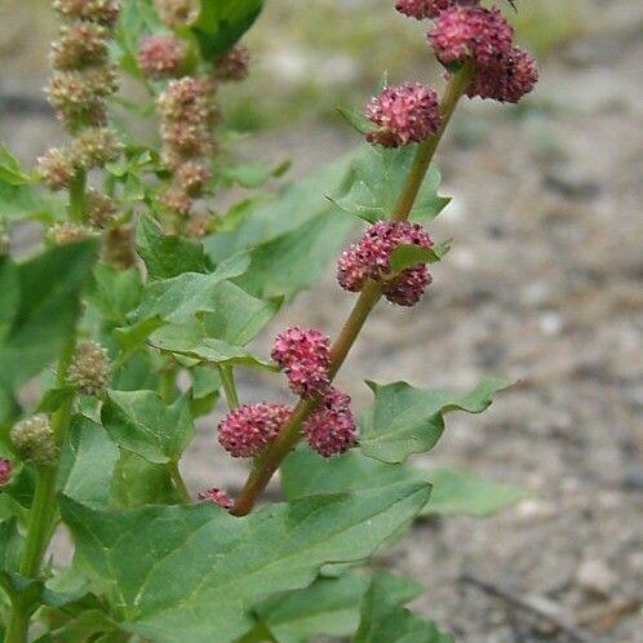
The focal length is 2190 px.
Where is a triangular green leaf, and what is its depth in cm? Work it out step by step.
Location: (415, 417)
Opposite edges: (360, 439), (509, 382)
Apparent span = √((509 - 360)² + (439 - 382)²) = 160 px
Actual span ≈ 2.7 cm
Depth = focal length · actual span / apparent span = 2190 · 2.7 / 160 = 37.0 cm
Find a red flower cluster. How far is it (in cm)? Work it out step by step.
Location: (187, 138)
Opposite edges: (183, 216), (190, 78)
Apparent span = √((190 - 183)² + (216 - 78)²) = 138 px
Actual span ≈ 2.6 cm
Depth = focal length · actual span / apparent span = 2190 · 2.6 / 138 = 41.3 cm
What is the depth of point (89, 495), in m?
0.385
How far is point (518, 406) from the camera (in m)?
0.609
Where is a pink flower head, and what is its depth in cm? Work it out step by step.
Location: (380, 262)
Opposite edges: (338, 266), (431, 247)
Apparent span = √((431 - 338)² + (266 - 247)²) = 95 px
Actual span ≈ 1.5 cm
Depth = focal length · actual span / apparent span = 2190 · 1.5 / 95 = 34.6 cm
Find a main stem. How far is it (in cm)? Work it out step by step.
Location: (359, 310)
Opposite edges: (247, 511), (471, 70)
Apparent span = √((471 - 247)² + (511 - 70)²) = 495 px
Actual span ≈ 8.3 cm
Depth = focal length · actual span / apparent span = 2190 · 8.3 / 495 = 36.7 cm
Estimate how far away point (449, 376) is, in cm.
62.7
